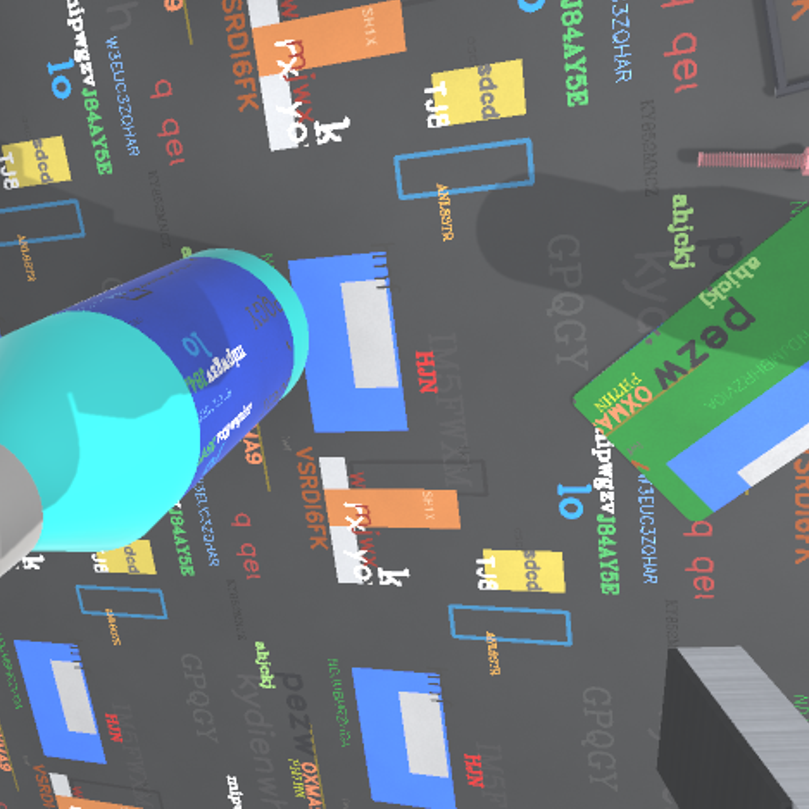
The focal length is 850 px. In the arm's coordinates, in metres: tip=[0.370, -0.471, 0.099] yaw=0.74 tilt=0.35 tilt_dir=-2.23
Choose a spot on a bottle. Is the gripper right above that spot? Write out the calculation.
Bottle: at (95, 420)
Going straight down, the gripper lands at: (477, 348)
Error right in the picture ≈ -0.067 m
Error up in the picture ≈ 0.013 m (measured parallel to the ground, though from here the point appears below the landing spot)
Picture right, in the arm's axes = (cos(yaw), sin(yaw)) = (cos(0.74), sin(0.74)) = (0.738, 0.674)
Picture up, in the arm's axes = (-sin(yaw), cos(yaw)) = (-0.674, 0.738)
Move = error right × picture right + error up × picture up = -0.067 × (0.738, 0.674) + 0.013 × (-0.674, 0.738) = (-0.058, -0.036) m
New position = tip + move = (0.370, -0.471) + (-0.058, -0.036) = (0.312, -0.507) m
Length of the move = √((-0.058)² + (-0.036)²) = 0.068 m
Lined up (within 0.02 m)? 0.068 ≥ 0.02, so no
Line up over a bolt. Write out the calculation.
Bolt: at (765, 159)
Going straight down, the gripper lands at: (477, 348)
Error right in the picture ≈ 0.073 m
Error up in the picture ≈ 0.059 m
Picture right, in the arm's axes = (cos(yaw), sin(yaw)) = (cos(0.74), sin(0.74)) = (0.738, 0.674)
Picture up, in the arm's axes = (-sin(yaw), cos(yaw)) = (-0.674, 0.738)
Move = error right × picture right + error up × picture up = 0.073 × (0.738, 0.674) + 0.059 × (-0.674, 0.738) = (0.014, 0.093) m
New position = tip + move = (0.370, -0.471) + (0.014, 0.093) = (0.384, -0.378) m
Length of the move = √(0.014² + 0.093²) = 0.094 m
Lined up to begin with (within 0.02 m)? 0.094 ≥ 0.02, so no
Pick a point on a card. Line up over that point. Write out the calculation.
Card: at (761, 364)
Going straight down, the gripper lands at: (477, 348)
Error right in the picture ≈ 0.080 m
Error up in the picture ≈ 0.003 m
Picture right, in the arm's axes = (cos(yaw), sin(yaw)) = (cos(0.74), sin(0.74)) = (0.738, 0.674)
Picture up, in the arm's axes = (-sin(yaw), cos(yaw)) = (-0.674, 0.738)
Move = error right × picture right + error up × picture up = 0.080 × (0.738, 0.674) + 0.003 × (-0.674, 0.738) = (0.057, 0.056) m
New position = tip + move = (0.370, -0.471) + (0.057, 0.056) = (0.427, -0.415) m
Length of the move = √(0.057² + 0.056²) = 0.080 m
Lined up to begin with (within 0.02 m)? 0.080 ≥ 0.02, so no
